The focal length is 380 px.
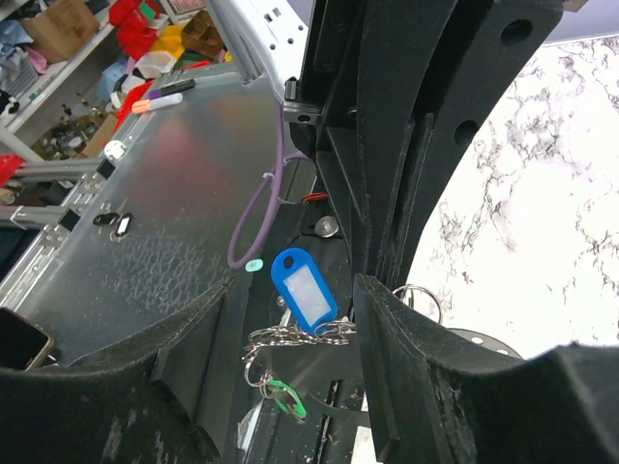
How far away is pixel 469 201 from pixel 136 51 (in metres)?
2.30

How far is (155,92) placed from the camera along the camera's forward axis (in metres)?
0.82

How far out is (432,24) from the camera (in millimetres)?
99

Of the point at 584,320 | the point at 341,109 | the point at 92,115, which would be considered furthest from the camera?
the point at 92,115

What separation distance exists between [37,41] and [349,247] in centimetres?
230.7

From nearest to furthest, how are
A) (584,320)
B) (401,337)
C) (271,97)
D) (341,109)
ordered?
(401,337)
(341,109)
(584,320)
(271,97)

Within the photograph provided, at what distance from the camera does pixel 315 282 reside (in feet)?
0.60

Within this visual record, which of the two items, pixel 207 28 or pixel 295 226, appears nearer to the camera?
pixel 295 226

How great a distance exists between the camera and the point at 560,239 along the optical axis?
1.158 ft

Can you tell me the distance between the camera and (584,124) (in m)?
0.42

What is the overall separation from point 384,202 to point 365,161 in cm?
1.7

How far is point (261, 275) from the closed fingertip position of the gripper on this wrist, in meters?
0.30

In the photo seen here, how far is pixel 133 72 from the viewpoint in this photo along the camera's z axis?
2.15 meters

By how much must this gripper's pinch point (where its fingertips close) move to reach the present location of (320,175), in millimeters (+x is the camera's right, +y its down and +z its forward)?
(10, -48, 30)

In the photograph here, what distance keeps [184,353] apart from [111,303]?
0.49m

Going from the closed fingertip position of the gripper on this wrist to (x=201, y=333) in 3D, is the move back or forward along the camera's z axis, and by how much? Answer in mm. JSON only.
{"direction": "back", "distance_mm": 54}

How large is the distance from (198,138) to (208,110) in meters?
0.08

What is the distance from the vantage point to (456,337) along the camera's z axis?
8.3 centimetres

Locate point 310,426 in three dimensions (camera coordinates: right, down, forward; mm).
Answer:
(-1, 170, 333)

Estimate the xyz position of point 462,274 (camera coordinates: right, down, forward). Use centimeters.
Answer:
(14.5, 3.8, 36.6)

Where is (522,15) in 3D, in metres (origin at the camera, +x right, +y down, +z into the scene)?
(0.054, -0.057, 0.097)

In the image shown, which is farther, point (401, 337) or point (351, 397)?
point (351, 397)

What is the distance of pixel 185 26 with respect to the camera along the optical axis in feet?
6.88

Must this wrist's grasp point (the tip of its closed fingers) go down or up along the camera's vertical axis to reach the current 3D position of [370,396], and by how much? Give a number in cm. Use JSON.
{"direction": "down", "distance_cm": 3.0}

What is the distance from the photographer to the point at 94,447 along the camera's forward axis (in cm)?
5.5

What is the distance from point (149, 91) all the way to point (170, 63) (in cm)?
147.3

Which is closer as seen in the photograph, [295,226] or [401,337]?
[401,337]
